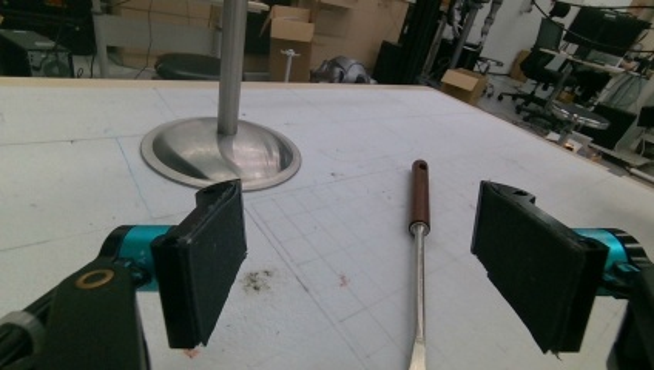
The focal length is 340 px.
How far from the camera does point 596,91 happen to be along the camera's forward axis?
3517mm

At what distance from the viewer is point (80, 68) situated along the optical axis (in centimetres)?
193.5

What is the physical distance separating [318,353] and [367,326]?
36 mm

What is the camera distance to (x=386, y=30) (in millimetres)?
3339

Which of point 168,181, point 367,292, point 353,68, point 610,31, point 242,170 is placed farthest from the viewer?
point 610,31

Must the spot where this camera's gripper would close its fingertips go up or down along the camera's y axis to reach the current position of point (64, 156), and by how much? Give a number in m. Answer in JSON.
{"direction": "up", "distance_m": 0.030}

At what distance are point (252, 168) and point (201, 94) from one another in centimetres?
20.1

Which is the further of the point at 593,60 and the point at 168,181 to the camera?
the point at 593,60

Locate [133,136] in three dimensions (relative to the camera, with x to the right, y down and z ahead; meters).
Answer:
(-0.183, -0.046, 0.315)

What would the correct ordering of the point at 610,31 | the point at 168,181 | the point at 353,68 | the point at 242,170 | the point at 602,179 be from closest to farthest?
the point at 168,181 → the point at 242,170 → the point at 602,179 → the point at 353,68 → the point at 610,31

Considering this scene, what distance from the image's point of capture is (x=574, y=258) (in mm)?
64

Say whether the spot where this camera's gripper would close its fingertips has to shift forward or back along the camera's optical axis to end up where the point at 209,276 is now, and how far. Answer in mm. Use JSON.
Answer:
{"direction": "back", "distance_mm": 38}

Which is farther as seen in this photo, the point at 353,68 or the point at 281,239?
the point at 353,68

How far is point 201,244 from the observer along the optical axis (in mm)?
72

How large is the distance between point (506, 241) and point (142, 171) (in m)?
0.272

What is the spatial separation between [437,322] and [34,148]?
330mm

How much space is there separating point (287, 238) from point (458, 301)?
12.6cm

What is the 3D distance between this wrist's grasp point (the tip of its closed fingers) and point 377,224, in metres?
0.173

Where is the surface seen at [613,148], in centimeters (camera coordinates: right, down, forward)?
(253.5, -32.1, 294.4)

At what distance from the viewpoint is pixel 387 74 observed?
327.2 centimetres

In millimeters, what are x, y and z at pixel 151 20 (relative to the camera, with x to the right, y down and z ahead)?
(-931, -872, 1764)

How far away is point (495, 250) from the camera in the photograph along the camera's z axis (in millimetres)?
92

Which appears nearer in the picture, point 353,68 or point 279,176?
point 279,176

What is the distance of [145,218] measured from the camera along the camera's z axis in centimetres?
22.9

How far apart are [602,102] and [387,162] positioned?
3.693 m

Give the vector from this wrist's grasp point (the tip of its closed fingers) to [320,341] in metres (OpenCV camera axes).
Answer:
(-0.013, 0.077, 0.066)

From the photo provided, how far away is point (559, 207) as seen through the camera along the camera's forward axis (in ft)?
1.272
